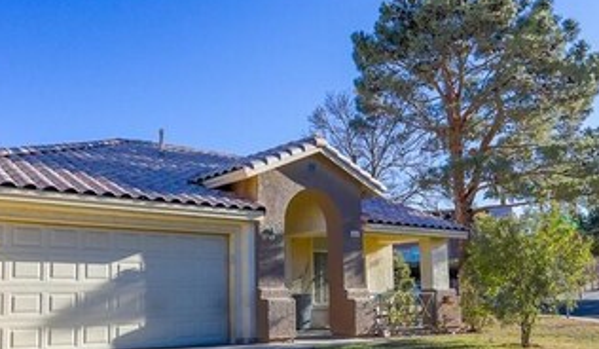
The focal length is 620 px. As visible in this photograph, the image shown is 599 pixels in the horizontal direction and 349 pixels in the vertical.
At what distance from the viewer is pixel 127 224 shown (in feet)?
36.5

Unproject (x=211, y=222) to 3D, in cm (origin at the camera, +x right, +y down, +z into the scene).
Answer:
(-176, 98, 1223)

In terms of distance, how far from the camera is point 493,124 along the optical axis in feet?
70.5

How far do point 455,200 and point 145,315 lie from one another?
520 inches

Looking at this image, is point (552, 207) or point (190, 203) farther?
point (552, 207)

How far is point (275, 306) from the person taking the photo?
1230cm

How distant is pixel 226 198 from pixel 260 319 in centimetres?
254

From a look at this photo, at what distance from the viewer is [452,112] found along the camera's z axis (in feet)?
71.2

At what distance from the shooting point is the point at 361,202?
15259mm

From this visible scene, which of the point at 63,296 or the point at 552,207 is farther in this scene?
the point at 552,207

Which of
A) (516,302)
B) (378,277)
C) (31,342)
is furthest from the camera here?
(378,277)

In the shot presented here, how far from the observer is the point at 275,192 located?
1313cm

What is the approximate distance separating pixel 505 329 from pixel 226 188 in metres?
8.93

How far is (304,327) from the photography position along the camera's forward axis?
15482mm

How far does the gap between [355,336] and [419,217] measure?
516 centimetres

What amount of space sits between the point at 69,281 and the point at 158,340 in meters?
2.04

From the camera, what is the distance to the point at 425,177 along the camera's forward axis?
71.1 ft

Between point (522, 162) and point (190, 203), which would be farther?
point (522, 162)

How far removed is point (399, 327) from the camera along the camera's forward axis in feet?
47.4

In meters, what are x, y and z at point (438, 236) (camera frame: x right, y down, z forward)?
(3.82, 1.72, 17.03)

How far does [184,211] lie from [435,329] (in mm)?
7386

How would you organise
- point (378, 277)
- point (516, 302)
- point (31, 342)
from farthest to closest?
point (378, 277) > point (516, 302) > point (31, 342)

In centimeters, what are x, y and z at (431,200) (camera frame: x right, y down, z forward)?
(607, 122, 2867)
